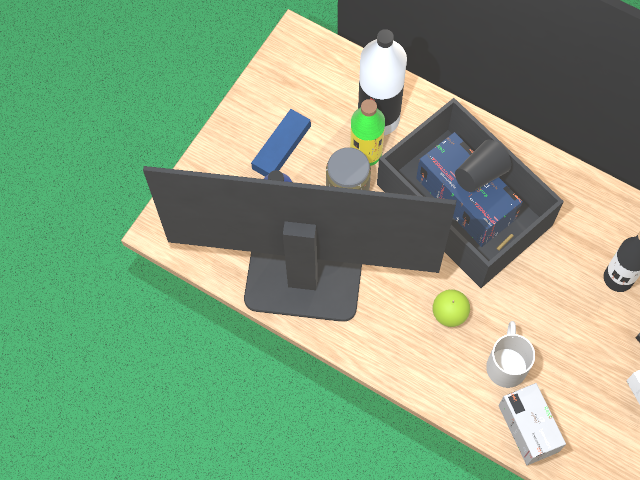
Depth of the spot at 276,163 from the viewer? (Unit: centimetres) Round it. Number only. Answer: 232
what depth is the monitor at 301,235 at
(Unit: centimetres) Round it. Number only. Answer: 200
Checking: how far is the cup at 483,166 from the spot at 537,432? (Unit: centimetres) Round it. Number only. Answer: 51
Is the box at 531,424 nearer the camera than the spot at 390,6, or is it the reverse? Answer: box at 531,424
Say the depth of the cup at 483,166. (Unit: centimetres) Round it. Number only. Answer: 219
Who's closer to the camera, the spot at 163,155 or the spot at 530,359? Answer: spot at 530,359
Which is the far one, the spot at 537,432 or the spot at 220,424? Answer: spot at 220,424
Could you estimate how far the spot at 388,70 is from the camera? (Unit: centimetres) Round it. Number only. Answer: 215
